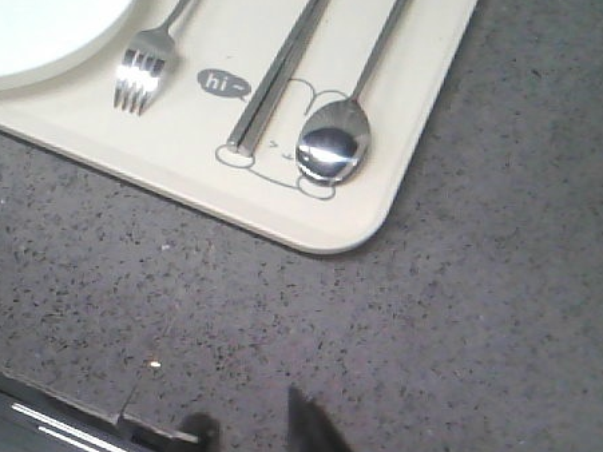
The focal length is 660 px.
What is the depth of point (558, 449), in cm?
28.6
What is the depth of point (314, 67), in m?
0.379
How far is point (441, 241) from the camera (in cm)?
33.1
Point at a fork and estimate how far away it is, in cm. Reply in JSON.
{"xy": [149, 52], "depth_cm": 37.3}
